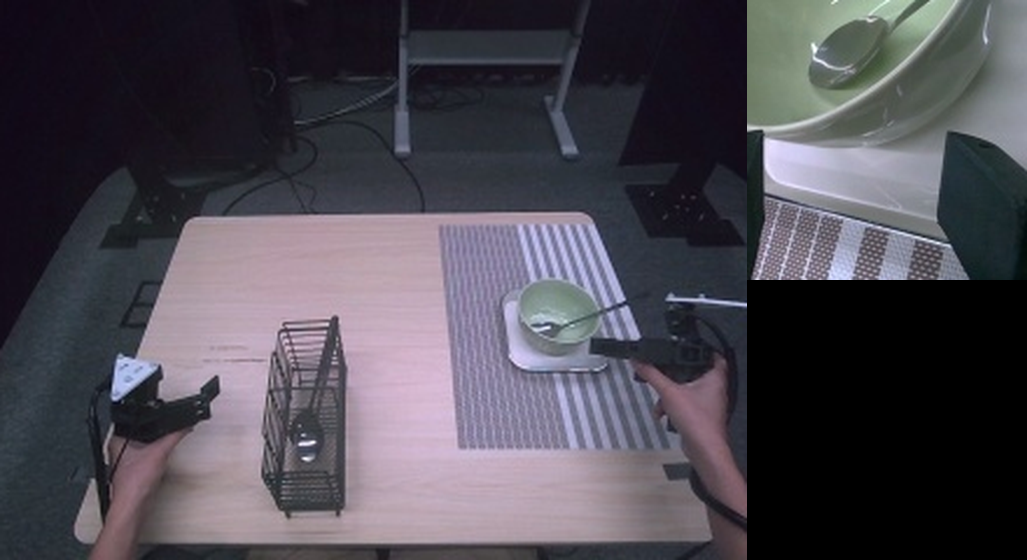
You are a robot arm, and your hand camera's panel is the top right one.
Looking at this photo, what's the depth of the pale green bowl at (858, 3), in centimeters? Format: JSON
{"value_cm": 20.4}

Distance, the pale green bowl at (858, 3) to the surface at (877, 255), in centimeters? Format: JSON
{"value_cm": 11.4}

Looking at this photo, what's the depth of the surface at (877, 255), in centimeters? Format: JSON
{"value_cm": 17.4}

